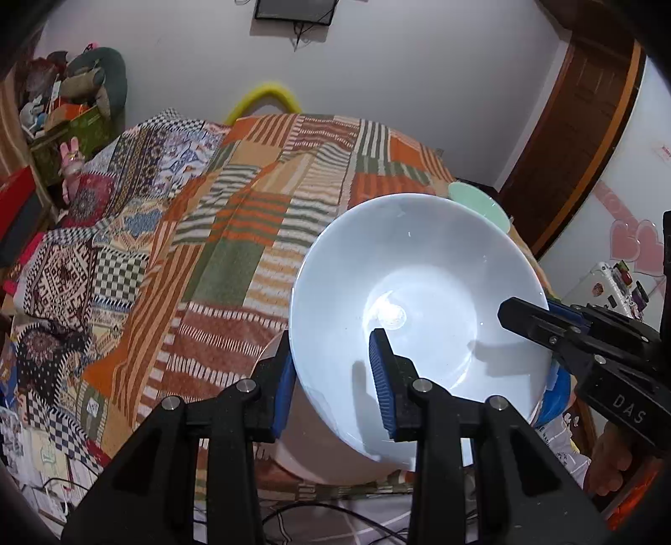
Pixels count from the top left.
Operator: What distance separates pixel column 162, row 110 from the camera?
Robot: 102.8cm
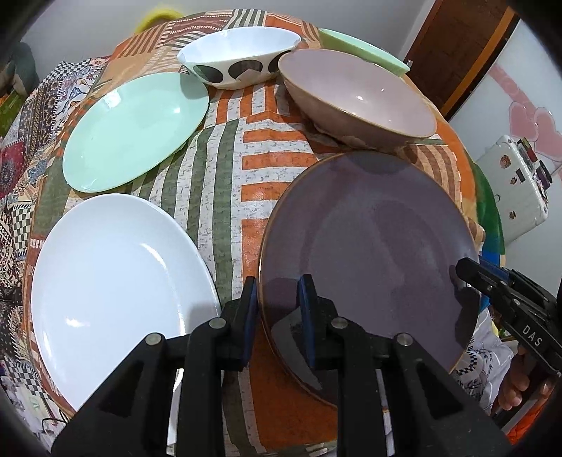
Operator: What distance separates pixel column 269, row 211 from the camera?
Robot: 13.9cm
